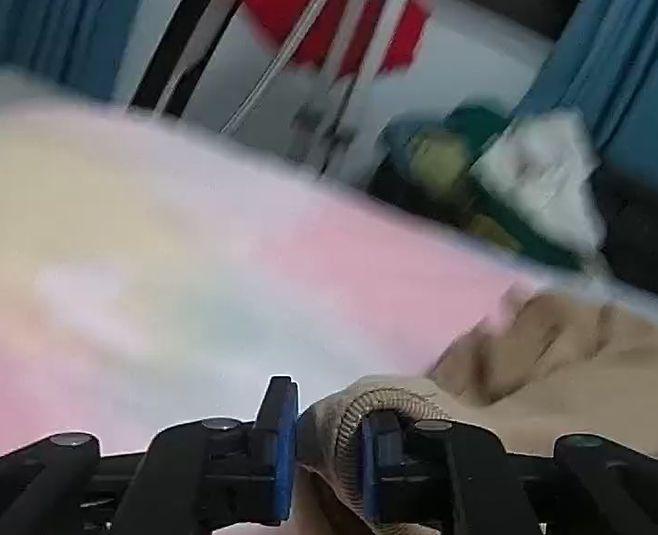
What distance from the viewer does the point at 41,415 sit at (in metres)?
0.318

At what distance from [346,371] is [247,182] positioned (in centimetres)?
25.3

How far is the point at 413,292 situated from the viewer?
0.599 m

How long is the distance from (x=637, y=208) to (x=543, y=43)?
0.641 m

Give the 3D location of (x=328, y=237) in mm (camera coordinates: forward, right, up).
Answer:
(621, -1, 27)

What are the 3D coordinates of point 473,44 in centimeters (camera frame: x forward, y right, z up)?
(183.3, 40.4, 61.8)

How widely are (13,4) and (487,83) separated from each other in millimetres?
1397

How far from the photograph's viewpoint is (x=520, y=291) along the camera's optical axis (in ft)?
2.233

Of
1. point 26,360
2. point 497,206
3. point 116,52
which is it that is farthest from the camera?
point 116,52

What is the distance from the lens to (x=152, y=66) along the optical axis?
43.14 inches

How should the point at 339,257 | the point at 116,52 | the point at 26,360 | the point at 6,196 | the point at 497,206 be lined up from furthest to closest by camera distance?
the point at 116,52 > the point at 497,206 > the point at 339,257 > the point at 6,196 > the point at 26,360

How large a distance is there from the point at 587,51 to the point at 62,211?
1.599 metres

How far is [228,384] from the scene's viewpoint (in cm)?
40.3

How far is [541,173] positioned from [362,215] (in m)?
0.845

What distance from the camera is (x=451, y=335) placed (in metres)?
0.564

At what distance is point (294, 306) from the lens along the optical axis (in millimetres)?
509

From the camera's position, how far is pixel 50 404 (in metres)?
0.329

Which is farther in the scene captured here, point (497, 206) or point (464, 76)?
point (464, 76)

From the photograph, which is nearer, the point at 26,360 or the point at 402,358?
the point at 26,360

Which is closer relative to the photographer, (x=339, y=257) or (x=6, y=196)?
(x=6, y=196)

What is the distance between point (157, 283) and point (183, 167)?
184 millimetres

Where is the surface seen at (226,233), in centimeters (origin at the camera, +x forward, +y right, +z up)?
(55.4, -8.3, 2.7)

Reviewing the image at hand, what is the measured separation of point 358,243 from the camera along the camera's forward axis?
63.6cm
